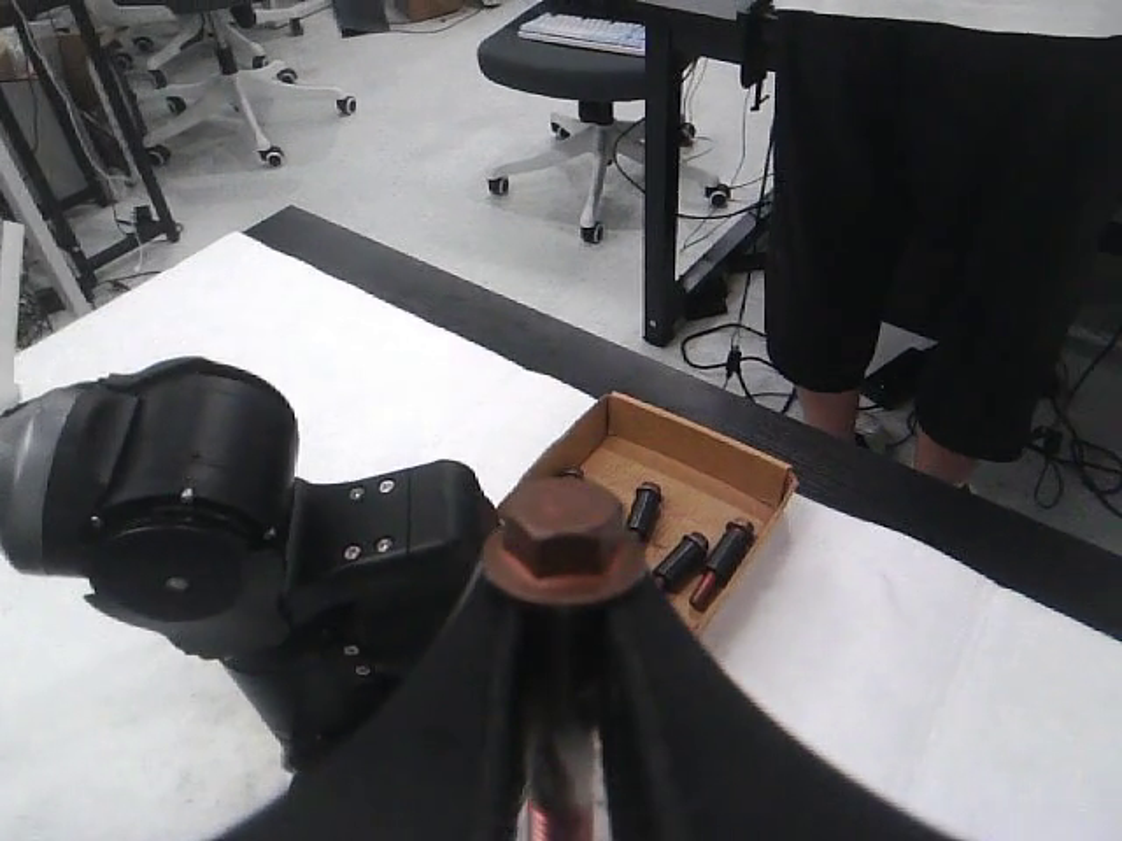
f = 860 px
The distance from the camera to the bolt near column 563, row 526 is 0.10 meters.
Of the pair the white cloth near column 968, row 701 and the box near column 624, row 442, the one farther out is the box.
